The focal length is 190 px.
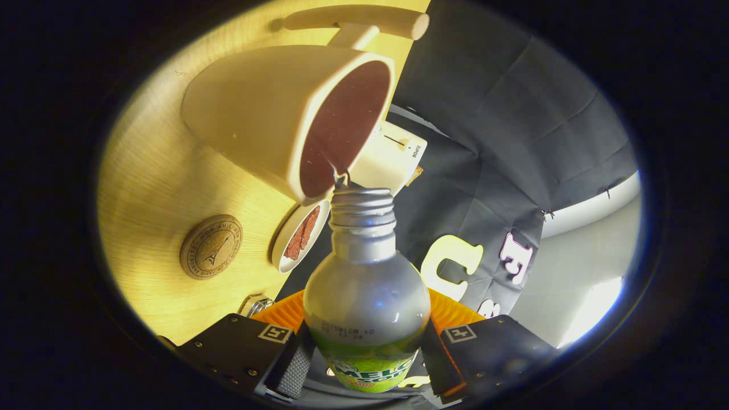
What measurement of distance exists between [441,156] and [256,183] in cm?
88.7

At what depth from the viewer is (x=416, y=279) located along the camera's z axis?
0.288ft

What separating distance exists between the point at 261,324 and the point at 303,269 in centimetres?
60.8

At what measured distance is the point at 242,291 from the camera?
26.4cm

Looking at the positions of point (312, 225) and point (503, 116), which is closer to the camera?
point (312, 225)

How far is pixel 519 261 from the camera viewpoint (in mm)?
863

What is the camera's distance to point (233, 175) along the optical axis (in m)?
0.144

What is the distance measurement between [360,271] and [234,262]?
9.35 inches

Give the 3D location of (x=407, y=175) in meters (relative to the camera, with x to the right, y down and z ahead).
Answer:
(0.078, -0.086, 0.369)

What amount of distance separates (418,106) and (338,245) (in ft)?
3.218

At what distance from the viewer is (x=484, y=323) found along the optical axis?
6.4 centimetres

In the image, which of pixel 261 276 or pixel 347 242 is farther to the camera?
pixel 261 276

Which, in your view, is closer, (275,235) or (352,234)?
(352,234)

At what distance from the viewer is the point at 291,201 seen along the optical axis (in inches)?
11.99

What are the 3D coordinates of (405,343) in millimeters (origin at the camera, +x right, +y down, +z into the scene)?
(18, 76, 71)

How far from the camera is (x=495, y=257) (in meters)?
0.815

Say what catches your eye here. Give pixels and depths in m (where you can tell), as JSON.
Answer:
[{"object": "cup", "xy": [285, 114], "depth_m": 0.046}, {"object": "bottle", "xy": [367, 296], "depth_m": 0.072}, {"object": "table", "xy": [148, 171]}, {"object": "coaster", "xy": [211, 246], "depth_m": 0.139}, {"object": "small dish", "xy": [299, 236], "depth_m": 0.374}]

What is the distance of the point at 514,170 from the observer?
2.735 ft
